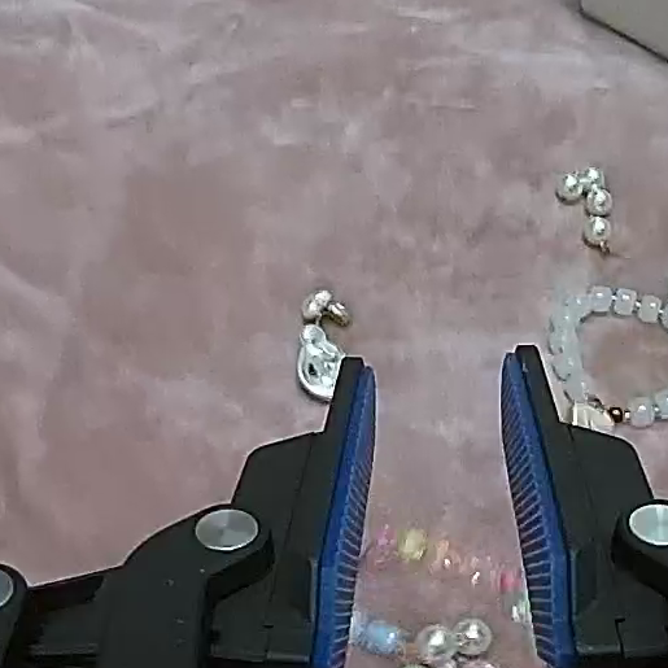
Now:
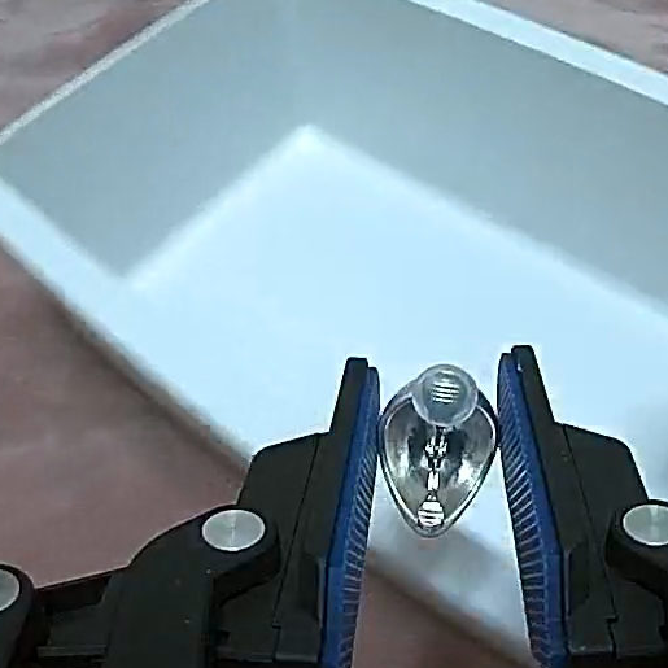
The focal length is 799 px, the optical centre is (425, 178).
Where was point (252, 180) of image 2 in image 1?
out of view
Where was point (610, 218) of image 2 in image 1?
out of view
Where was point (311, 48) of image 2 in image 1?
out of view
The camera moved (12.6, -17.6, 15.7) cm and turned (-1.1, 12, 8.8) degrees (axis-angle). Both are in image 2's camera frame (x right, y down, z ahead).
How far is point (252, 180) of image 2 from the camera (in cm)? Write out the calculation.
Same point in image 1: out of view, so can't triangulate
Depth ≈ 36.7 cm
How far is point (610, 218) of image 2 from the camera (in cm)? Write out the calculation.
Same point in image 1: out of view, so can't triangulate
Depth ≈ 30.2 cm
